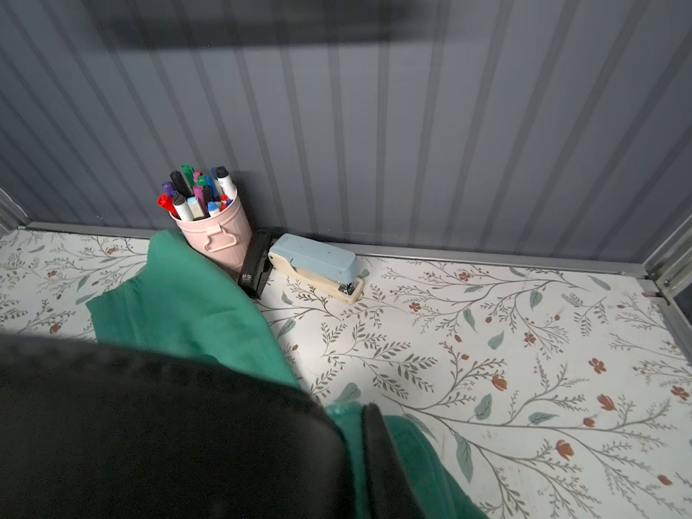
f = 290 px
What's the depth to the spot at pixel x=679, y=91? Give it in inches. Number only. 11.7
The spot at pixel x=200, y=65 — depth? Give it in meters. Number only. 0.356
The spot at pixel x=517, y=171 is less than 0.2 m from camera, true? Nope
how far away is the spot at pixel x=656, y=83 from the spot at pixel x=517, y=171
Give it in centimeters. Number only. 14.0
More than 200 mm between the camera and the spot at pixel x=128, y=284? Yep
